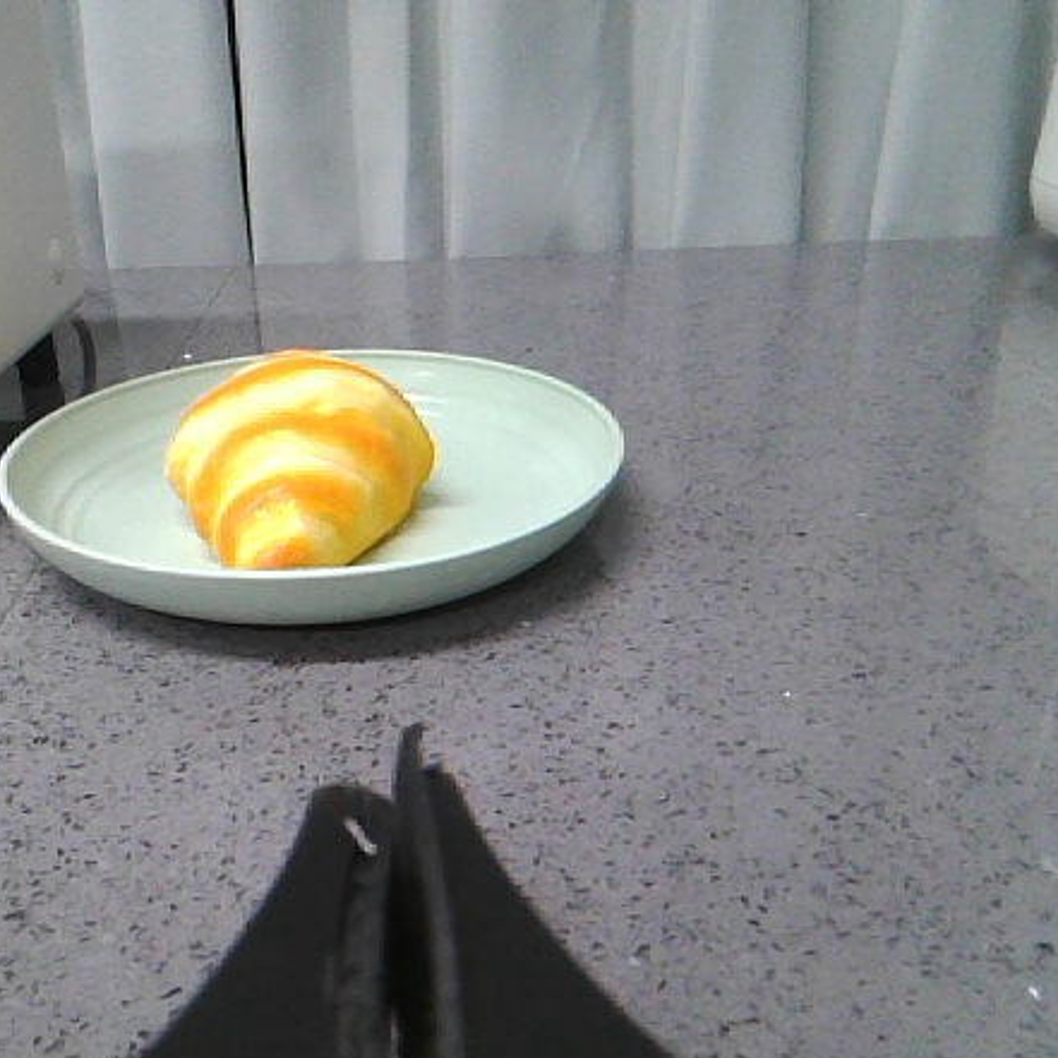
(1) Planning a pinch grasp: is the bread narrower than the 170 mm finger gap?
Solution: Yes
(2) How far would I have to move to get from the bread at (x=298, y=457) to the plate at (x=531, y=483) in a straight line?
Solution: 93 mm
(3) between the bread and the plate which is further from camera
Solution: The plate
